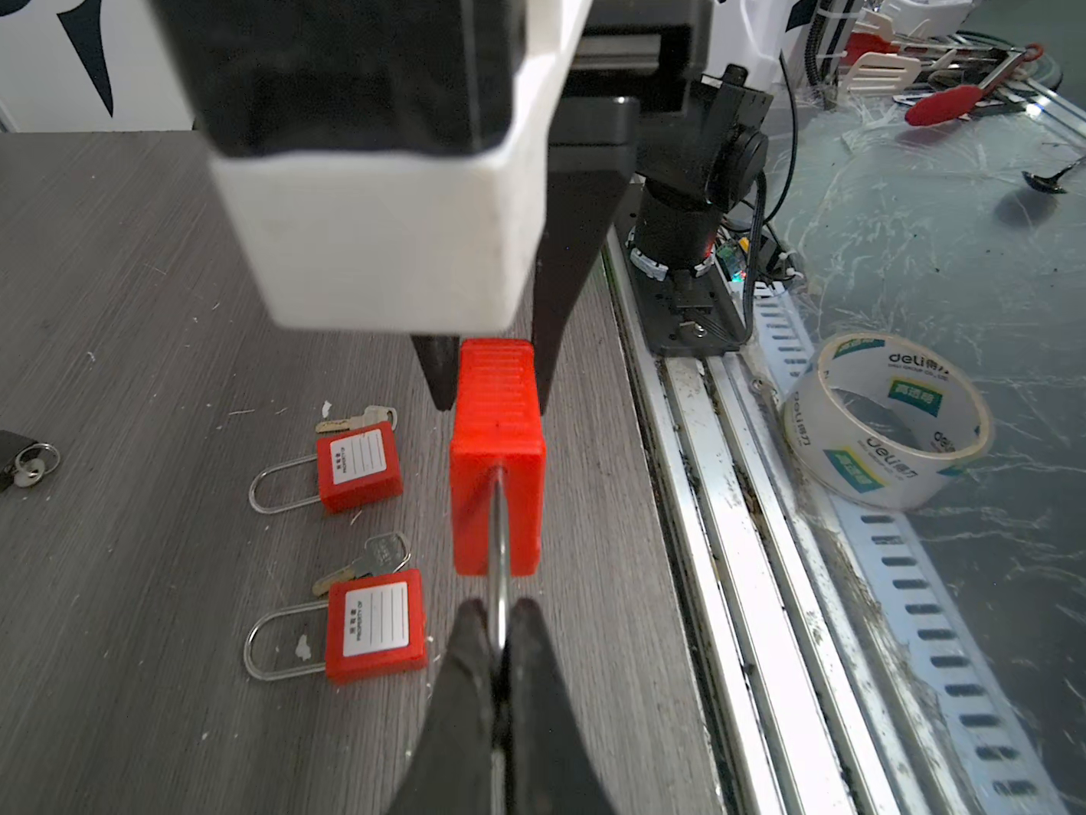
**From the viewpoint of someone looking back toward the camera, is the tape roll on their left or right?**
left

**Tapping the tape roll on its left edge sends it which way, toward the centre or away from the centre of the image?**
away from the centre

